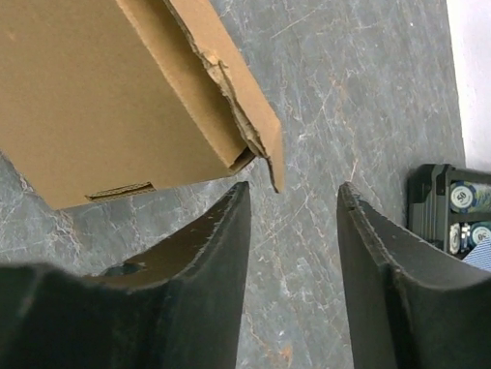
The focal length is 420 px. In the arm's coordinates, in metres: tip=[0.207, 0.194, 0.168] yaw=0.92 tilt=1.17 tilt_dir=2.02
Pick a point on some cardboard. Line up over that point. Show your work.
Cardboard: pixel (53, 13)
Where the gripper would land: (106, 183)
Error right in the picture ≈ -0.069 m
Error up in the picture ≈ 0.056 m
Picture right, in the arm's axes = (cos(yaw), sin(yaw)) = (cos(0.92), sin(0.92)) = (0.606, 0.796)
Picture up, in the arm's axes = (-sin(yaw), cos(yaw)) = (-0.796, 0.606)
Move = error right × picture right + error up × picture up = -0.069 × (0.606, 0.796) + 0.056 × (-0.796, 0.606) = (-0.086, -0.021) m
New position = tip + move = (0.207, 0.194) + (-0.086, -0.021) = (0.121, 0.173) m
Length of the move = √((-0.086)² + (-0.021)²) = 0.089 m
Lined up before the move (within 0.02 m)? 0.089 ≥ 0.02, so no
